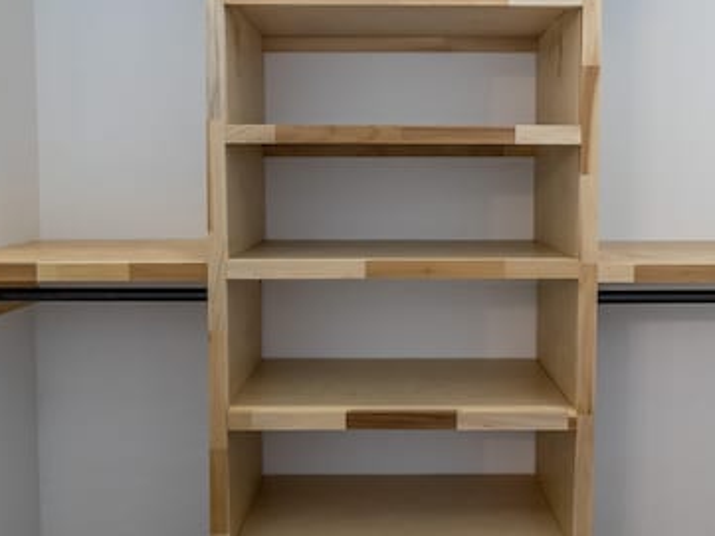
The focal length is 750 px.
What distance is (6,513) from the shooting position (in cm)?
171

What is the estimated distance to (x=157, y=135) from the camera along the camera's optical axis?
1749mm

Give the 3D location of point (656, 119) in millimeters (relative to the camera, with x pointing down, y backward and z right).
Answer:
(-344, -1697, 694)

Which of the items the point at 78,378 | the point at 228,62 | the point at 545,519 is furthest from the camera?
the point at 78,378

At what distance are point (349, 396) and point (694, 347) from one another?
0.87m

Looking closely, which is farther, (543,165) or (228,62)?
(543,165)

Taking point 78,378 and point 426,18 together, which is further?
point 78,378

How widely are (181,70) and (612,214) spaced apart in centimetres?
106

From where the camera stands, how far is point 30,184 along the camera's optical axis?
1.73 m

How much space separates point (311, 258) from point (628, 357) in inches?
34.1

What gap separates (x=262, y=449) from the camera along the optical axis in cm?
179

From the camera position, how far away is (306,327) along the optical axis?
178cm

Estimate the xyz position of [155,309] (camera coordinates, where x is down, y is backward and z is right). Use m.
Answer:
(0.09, -1.80, -0.47)

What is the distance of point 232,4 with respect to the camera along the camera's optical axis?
128cm

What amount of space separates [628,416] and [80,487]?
4.33 feet

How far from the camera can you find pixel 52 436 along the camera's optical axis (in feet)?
6.08

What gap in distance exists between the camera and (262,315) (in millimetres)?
1759

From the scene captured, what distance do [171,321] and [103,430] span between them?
31cm

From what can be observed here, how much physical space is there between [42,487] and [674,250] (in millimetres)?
1550

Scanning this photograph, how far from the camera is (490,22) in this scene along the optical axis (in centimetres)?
145

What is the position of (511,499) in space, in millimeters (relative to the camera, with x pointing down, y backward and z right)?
(499, -1656, 336)

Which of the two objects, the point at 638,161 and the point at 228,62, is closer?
the point at 228,62

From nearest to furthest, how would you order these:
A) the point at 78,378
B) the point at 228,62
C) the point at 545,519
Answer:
the point at 228,62 < the point at 545,519 < the point at 78,378
